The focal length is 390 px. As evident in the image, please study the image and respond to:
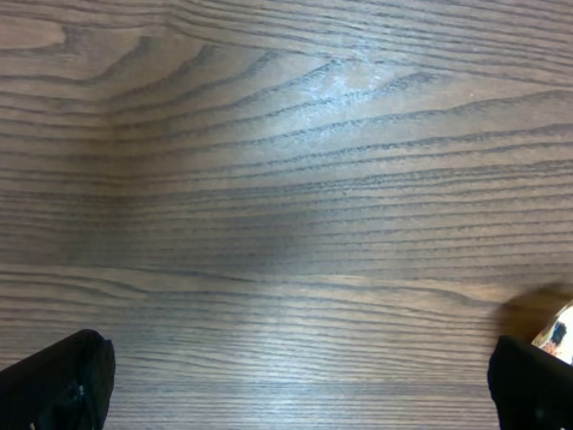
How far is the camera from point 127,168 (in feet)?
0.67

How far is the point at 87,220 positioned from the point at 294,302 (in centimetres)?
12.4

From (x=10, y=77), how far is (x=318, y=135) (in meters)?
0.15

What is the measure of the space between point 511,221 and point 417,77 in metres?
0.10

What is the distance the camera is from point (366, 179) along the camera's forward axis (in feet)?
0.72

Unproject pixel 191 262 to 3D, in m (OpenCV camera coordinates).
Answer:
(-0.053, 0.027, 0.220)

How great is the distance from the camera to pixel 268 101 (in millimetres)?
203

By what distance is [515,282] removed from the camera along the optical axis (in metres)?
0.24

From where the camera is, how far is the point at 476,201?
0.23m

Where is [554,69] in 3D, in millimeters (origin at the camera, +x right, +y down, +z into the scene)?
(150, -82, 214)

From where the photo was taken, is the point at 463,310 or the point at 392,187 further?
the point at 463,310

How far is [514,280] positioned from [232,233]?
0.18 m

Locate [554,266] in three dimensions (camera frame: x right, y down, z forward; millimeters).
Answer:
(171, 33, 244)

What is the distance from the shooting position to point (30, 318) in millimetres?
219

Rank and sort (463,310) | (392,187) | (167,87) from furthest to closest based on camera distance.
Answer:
1. (463,310)
2. (392,187)
3. (167,87)

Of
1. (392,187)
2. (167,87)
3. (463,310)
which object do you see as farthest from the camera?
(463,310)

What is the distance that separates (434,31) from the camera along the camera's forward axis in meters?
0.20

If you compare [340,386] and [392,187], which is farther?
[340,386]

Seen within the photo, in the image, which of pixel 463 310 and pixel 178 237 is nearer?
pixel 178 237

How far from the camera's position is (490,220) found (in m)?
0.23

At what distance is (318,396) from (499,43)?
0.23 meters

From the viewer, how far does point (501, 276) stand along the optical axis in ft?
0.79

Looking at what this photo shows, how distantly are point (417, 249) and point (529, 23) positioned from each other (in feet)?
0.45
